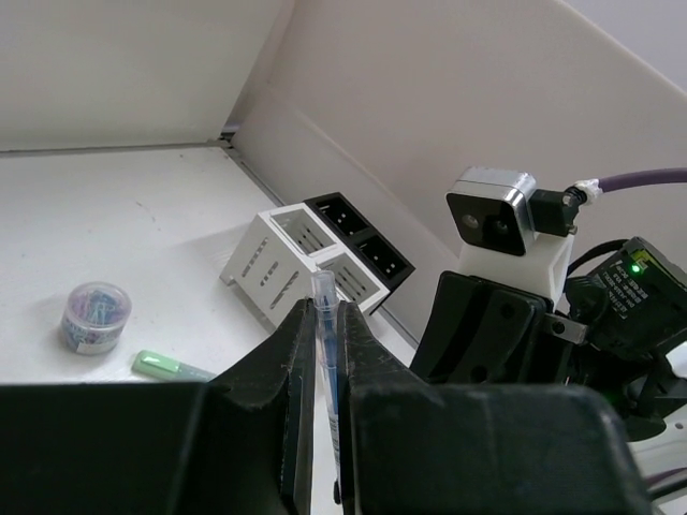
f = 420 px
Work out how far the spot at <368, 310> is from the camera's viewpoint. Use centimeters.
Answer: I'd say 59.1 cm.
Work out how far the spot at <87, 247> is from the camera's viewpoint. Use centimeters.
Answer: The camera is 52.6 cm from the spot at <87, 247>.
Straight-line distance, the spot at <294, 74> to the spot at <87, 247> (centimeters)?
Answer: 52.8 cm
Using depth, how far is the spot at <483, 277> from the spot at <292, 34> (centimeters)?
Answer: About 75.6 cm.
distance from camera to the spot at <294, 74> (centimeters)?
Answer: 84.1 cm, roughly.
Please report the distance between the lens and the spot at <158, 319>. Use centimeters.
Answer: It's roughly 51.3 cm from the lens.
